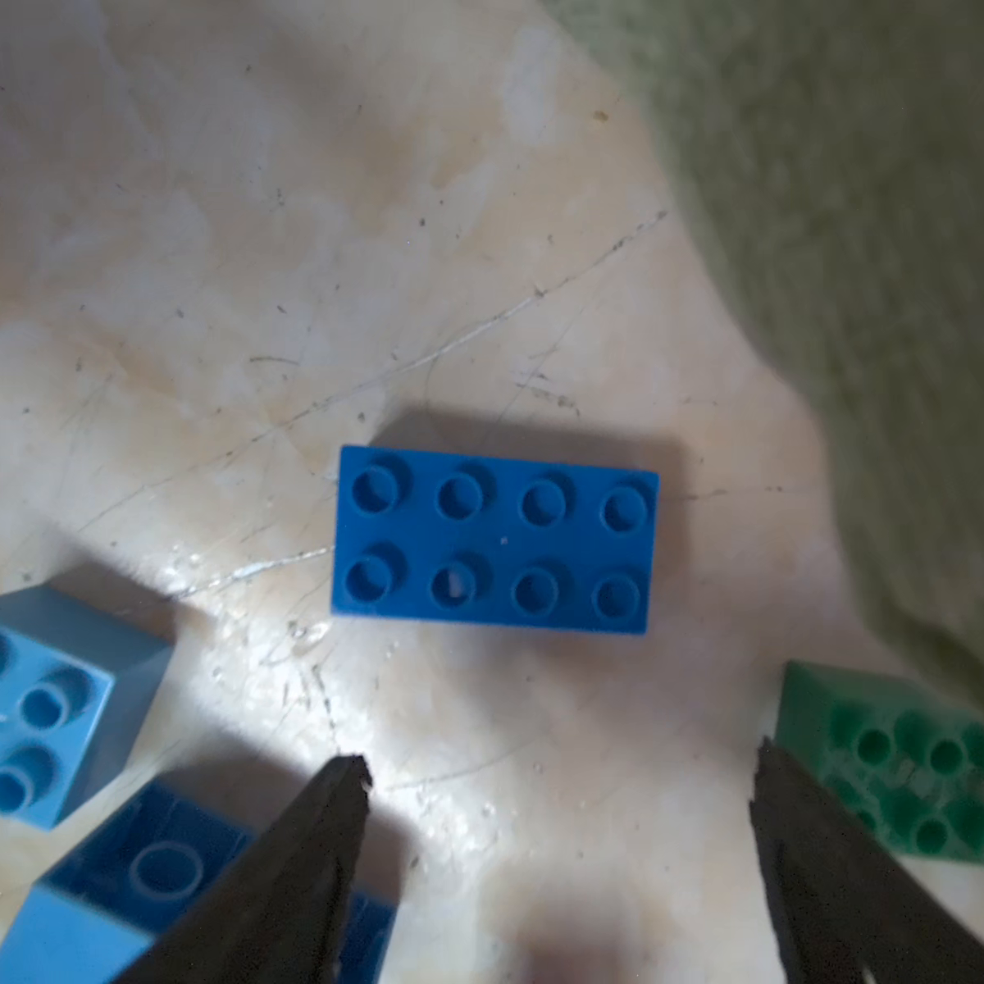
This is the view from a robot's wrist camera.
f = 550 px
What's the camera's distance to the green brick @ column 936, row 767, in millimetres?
The camera is 119 mm from the green brick @ column 936, row 767.
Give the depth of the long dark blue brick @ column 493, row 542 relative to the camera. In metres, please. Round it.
About 0.11 m.
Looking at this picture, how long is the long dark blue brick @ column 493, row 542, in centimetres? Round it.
6 cm, roughly.
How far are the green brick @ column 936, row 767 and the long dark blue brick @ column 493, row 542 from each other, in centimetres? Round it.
The distance is about 11 cm.
